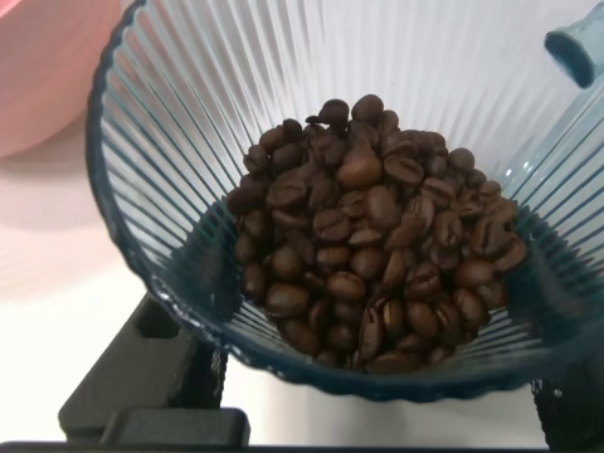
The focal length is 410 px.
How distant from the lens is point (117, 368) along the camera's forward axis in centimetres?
7.5

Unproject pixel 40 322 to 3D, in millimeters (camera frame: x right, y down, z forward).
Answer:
(-97, 36, 161)

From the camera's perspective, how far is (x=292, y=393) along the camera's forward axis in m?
0.140

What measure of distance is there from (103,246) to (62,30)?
0.080m

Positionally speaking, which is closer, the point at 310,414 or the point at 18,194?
the point at 310,414

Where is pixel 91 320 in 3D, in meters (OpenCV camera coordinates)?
(-0.078, 0.035, 0.159)

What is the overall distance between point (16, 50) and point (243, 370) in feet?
0.429

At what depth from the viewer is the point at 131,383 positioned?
2.89 inches

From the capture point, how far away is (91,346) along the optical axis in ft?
0.507

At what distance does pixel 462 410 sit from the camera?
131 millimetres

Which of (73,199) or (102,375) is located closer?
(102,375)

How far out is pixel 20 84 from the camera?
15.2cm

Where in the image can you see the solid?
[366, 239]

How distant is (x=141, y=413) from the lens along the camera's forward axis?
6.6cm

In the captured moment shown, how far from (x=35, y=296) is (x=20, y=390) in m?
0.034

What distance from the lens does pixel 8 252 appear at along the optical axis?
0.573ft

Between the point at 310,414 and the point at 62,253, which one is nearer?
the point at 310,414
